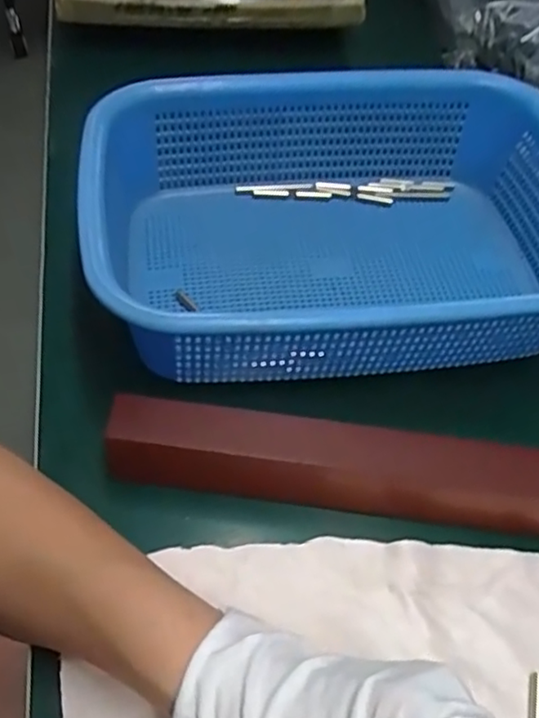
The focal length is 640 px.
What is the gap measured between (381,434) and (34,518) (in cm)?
15.6

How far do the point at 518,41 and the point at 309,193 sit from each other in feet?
0.63

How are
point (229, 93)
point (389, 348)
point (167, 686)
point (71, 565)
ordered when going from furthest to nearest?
point (229, 93) → point (389, 348) → point (71, 565) → point (167, 686)

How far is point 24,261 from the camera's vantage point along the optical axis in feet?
5.09

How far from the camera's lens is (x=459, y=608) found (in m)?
0.28

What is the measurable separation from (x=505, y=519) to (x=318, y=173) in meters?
0.28

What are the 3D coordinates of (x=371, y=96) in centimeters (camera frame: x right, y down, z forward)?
(6.5, -16.8, 43.9)

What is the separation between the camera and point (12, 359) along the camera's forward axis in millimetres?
1622

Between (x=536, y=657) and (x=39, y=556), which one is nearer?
(x=39, y=556)

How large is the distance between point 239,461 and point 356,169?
270 millimetres

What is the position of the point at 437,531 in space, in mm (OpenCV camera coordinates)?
(81, 85, 307)

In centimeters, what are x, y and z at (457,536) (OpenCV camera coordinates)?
(9.1, 8.8, 30.7)

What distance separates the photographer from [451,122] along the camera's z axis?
1.499 ft

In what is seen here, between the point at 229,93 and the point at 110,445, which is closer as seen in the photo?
the point at 110,445

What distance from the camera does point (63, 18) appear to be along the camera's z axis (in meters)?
0.54

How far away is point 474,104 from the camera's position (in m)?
0.45

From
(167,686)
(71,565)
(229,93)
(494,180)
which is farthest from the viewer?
(494,180)

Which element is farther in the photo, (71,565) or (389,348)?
(389,348)

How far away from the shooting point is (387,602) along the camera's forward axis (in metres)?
0.28

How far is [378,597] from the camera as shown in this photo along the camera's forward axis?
28.6 centimetres

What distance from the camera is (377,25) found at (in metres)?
0.76

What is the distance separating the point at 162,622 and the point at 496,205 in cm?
37.5

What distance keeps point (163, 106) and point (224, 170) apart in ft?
0.21
